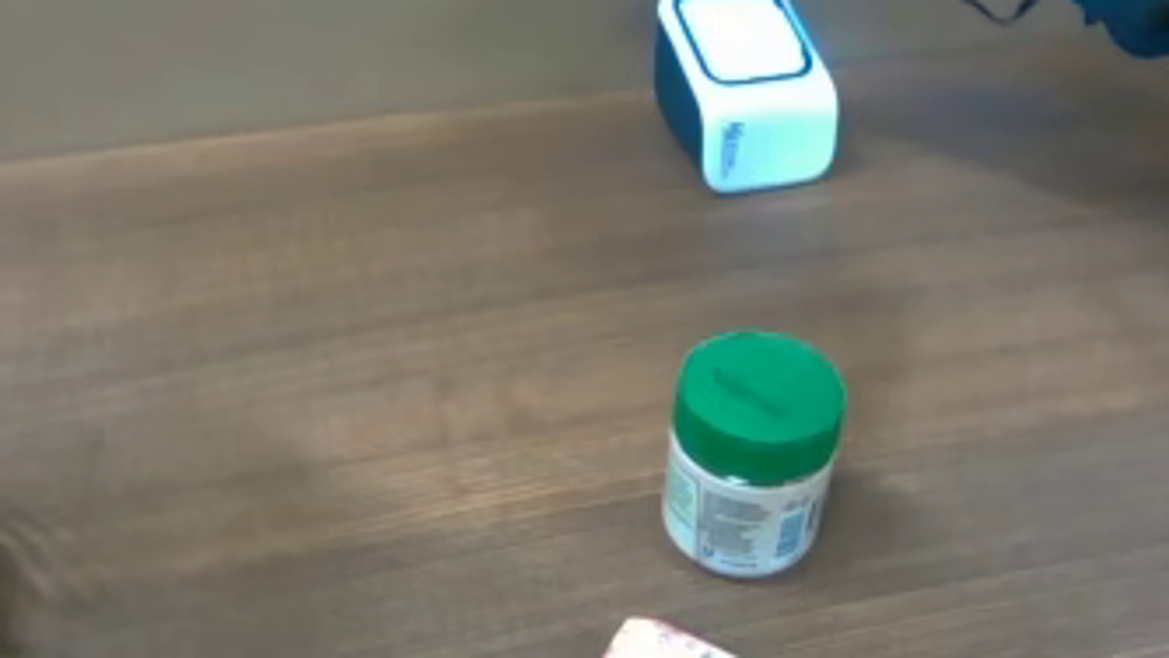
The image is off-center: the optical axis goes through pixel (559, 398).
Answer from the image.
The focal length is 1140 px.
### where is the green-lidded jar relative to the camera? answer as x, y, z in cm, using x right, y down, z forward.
(7.7, 0.5, 43.9)

